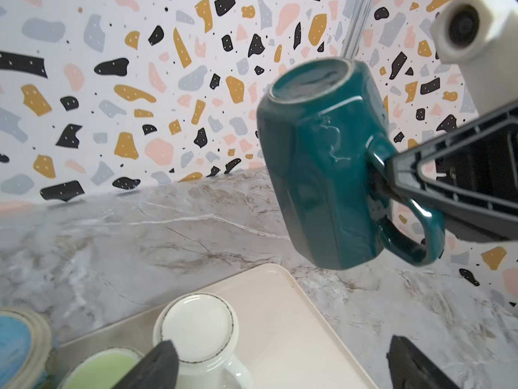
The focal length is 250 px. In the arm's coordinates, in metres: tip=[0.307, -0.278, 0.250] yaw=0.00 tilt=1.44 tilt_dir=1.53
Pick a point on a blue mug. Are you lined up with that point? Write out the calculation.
Blue mug: pixel (328, 148)
Going straight down, the gripper lands: below the picture
Offset right in the picture ≈ 0.009 m
Offset up in the picture ≈ 0.067 m
Picture right, in the arm's axes = (cos(yaw), sin(yaw)) = (cos(0.00), sin(0.00)) = (1.000, 0.000)
Picture up, in the arm's axes = (-sin(yaw), cos(yaw)) = (0.000, 1.000)
Move = offset right × picture right + offset up × picture up = 0.009 × (1.000, 0.000) + 0.067 × (0.000, 1.000) = (0.009, 0.067) m
New position = tip + move = (0.307, -0.278) + (0.009, 0.067) = (0.316, -0.211) m
Length of the move = √(0.009² + 0.067²) = 0.068 m
Lined up (within 0.02 m)? 0.068 ≥ 0.02, so no
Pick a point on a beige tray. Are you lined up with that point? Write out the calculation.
Beige tray: pixel (312, 385)
Going straight down, the gripper lands: below the picture
Offset right in the picture ≈ 0.099 m
Offset up in the picture ≈ 0.094 m
Picture right, in the arm's axes = (cos(yaw), sin(yaw)) = (cos(0.00), sin(0.00)) = (1.000, 0.000)
Picture up, in the arm's axes = (-sin(yaw), cos(yaw)) = (0.000, 1.000)
Move = offset right × picture right + offset up × picture up = 0.099 × (1.000, 0.000) + 0.094 × (0.000, 1.000) = (0.099, 0.094) m
New position = tip + move = (0.307, -0.278) + (0.099, 0.094) = (0.406, -0.184) m
Length of the move = √(0.099² + 0.094²) = 0.137 m
Lined up (within 0.02 m)? 0.137 ≥ 0.02, so no
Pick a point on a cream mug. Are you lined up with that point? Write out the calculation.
Cream mug: pixel (197, 322)
Going straight down, the gripper lands: below the picture
Offset right in the picture ≈ -0.050 m
Offset up in the picture ≈ 0.101 m
Picture right, in the arm's axes = (cos(yaw), sin(yaw)) = (cos(0.00), sin(0.00)) = (1.000, 0.000)
Picture up, in the arm's axes = (-sin(yaw), cos(yaw)) = (0.000, 1.000)
Move = offset right × picture right + offset up × picture up = -0.050 × (1.000, 0.000) + 0.101 × (0.000, 1.000) = (-0.050, 0.101) m
New position = tip + move = (0.307, -0.278) + (-0.050, 0.101) = (0.257, -0.177) m
Length of the move = √((-0.050)² + 0.101²) = 0.113 m
Lined up (within 0.02 m)? 0.113 ≥ 0.02, so no
